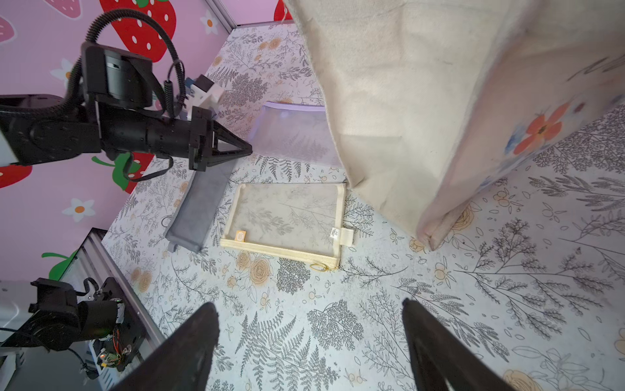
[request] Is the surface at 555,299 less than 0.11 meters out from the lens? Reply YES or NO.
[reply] NO
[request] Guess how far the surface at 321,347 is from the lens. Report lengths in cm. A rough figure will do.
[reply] roughly 28 centimeters
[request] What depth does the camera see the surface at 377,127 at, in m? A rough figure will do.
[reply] roughly 0.21 meters
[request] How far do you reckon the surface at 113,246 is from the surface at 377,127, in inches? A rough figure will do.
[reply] roughly 27 inches
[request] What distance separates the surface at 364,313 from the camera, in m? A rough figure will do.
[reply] roughly 0.28 meters
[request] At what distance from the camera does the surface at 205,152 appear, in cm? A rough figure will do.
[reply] roughly 33 centimeters
